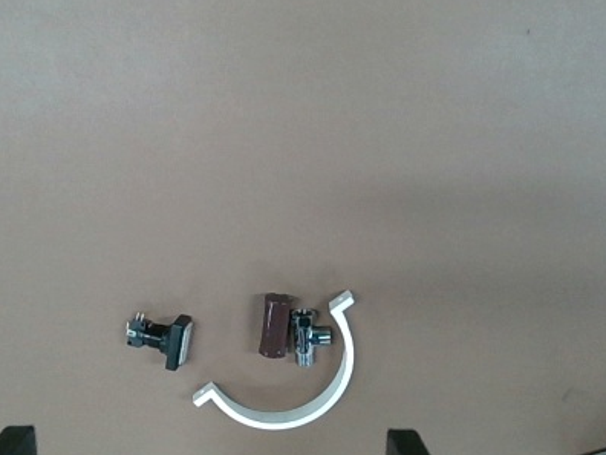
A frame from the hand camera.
Question: How far does pixel x=143, y=95 lie from the point of view of this shot (inches)? Leave out the unit.
Answer: 22.2

Question: What is the distance between the camera and pixel x=467, y=161 (inches)? Leave out the unit.
Answer: 24.0

Question: What distance separates pixel x=498, y=69 from the camera (inches)? Leave out the unit.
Answer: 23.4

